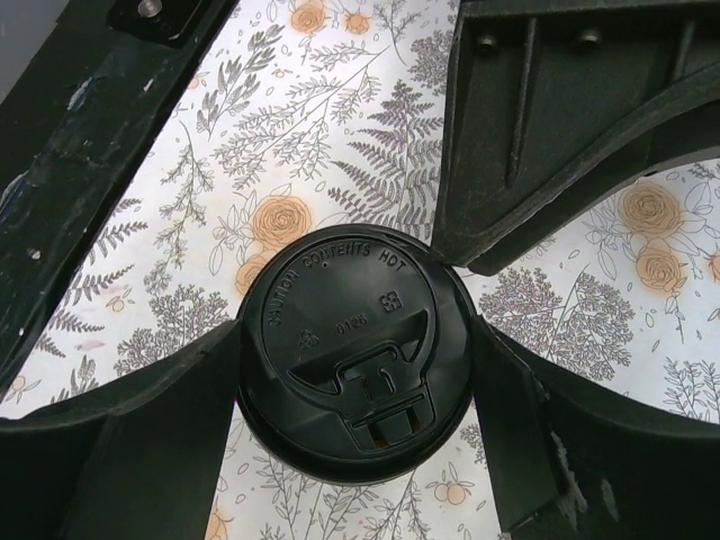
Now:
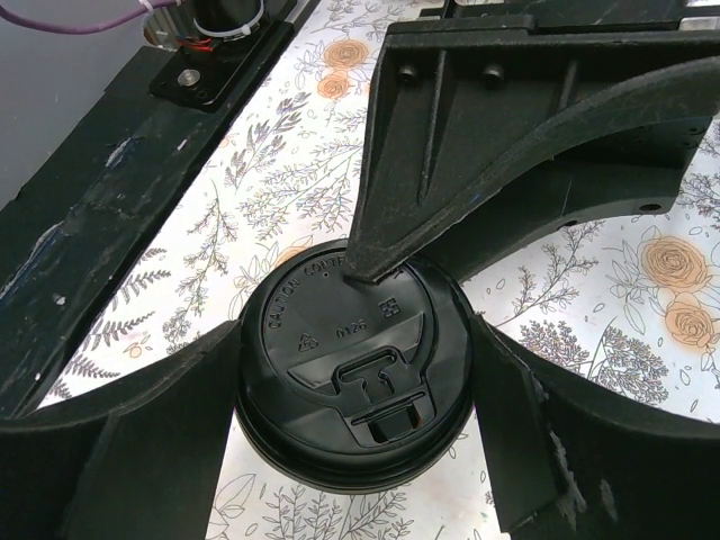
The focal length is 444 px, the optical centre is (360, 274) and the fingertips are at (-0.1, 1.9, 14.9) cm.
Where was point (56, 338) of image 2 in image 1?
[36, 293]
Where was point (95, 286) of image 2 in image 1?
[70, 239]
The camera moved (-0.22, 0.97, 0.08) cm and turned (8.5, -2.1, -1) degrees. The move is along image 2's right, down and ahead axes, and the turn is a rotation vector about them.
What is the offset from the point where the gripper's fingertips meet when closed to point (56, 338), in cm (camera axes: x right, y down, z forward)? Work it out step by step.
In image 1: (36, 293)
Lens distortion: small
Without the rotation = (36, 293) rotated by (-8.5, 2.1, 1) degrees = (54, 353)
Disparity in y = 353 − 338 = 15 px
Pixels from centre = 353 − 274 = 79 px
Depth = (focal length × move down − pixels from centre × move ahead) ÷ disparity = (444 × 0.97 − 79 × 0.08) ÷ 15 = (430.68 − 6.32) ÷ 15 = 424.36 ÷ 15 = 28.3 cm
Right of the camera ≈ -19.6 cm
Down from the camera ≈ 4.1 cm
Offset = (right, down, depth) − fingertips = (-19.6, 4.1, 28.3) − (-0.1, 1.9, 14.9) = (-19.5, 2.2, 13.4) cm
If I closed now, would that point be between the fingertips? no
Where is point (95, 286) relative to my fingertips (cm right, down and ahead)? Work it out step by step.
In image 1: (70, 239)
Lens distortion: small
Without the rotation = (70, 239) rotated by (-8.5, 2.1, 1) degrees = (93, 300)
Disparity in y = 300 − 286 = 14 px
Pixels from centre = 300 − 274 = 26 px
Depth = (focal length × move down − pixels from centre × move ahead) ÷ disparity = (444 × 0.97 − 26 × 0.08) ÷ 14 = (430.68 − 2.08) ÷ 14 = 428.6 ÷ 14 = 30.6 cm
Right of the camera ≈ -18.5 cm
Down from the camera ≈ 0.8 cm
Offset = (right, down, depth) − fingertips = (-18.5, 0.8, 30.6) − (-0.1, 1.9, 14.9) = (-18.4, -1.1, 15.7) cm
If I closed now, would that point be between the fingertips? no
